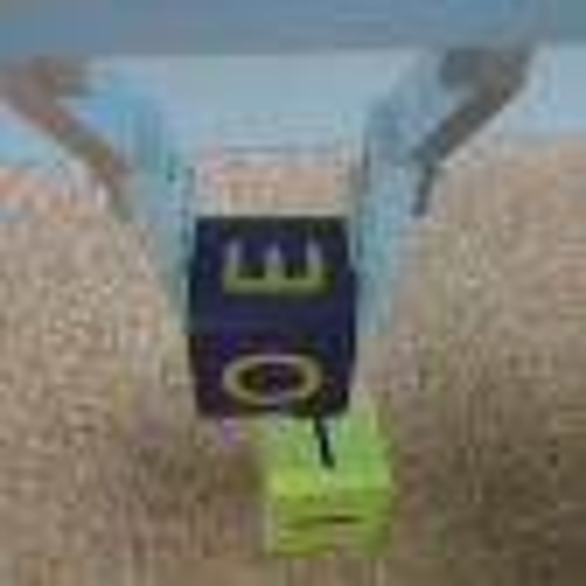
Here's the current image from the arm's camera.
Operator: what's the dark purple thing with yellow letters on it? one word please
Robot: block
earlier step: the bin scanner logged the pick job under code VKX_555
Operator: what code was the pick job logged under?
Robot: the pick job was logged under code VKX_555.
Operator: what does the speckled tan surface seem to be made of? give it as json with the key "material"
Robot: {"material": "cork"}
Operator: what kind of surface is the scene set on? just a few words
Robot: a speckled tan, cork-like surface
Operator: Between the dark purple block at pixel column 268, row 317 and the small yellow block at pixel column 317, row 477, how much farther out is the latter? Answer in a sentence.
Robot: Behind the dark purple block at pixel column 268, row 317, at a greater camera distance, sits the small yellow block at pixel column 317, row 477, by 3.2 cm.
